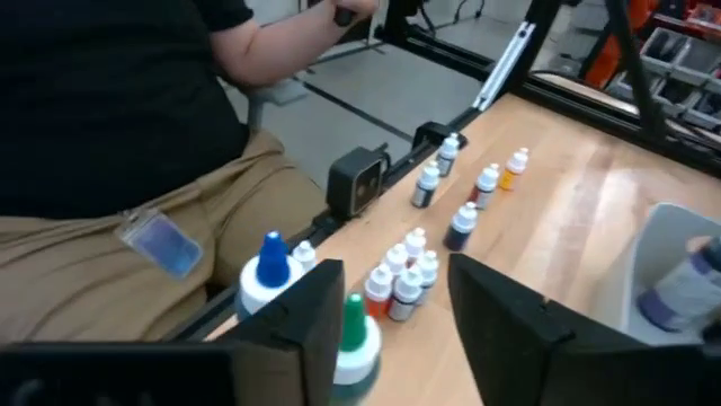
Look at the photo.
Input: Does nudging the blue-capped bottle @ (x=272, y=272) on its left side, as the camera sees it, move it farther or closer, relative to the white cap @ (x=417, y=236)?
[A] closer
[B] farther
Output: A
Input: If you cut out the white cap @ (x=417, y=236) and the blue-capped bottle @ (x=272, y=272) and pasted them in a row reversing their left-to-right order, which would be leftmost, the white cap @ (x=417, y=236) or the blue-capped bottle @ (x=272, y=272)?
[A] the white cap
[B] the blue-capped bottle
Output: A
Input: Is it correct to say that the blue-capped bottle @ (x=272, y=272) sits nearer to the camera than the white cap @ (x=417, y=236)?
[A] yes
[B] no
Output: A
